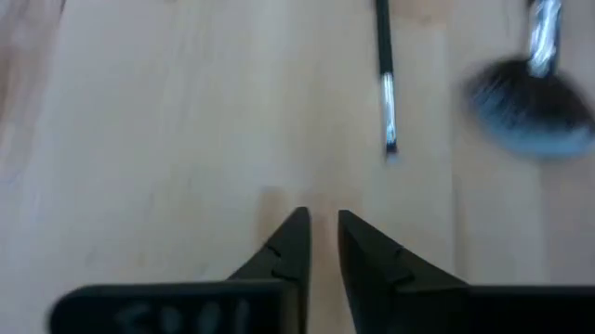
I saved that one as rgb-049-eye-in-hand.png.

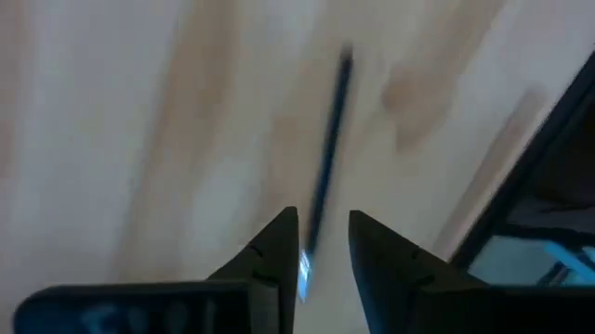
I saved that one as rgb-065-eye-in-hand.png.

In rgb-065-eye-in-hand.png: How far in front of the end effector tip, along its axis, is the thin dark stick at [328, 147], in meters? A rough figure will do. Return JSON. {"answer_m": 0.05}
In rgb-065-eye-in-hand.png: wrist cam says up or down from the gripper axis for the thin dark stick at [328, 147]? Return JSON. {"answer": "up"}
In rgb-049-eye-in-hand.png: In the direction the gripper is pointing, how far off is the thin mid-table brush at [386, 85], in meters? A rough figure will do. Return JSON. {"answer_m": 0.05}
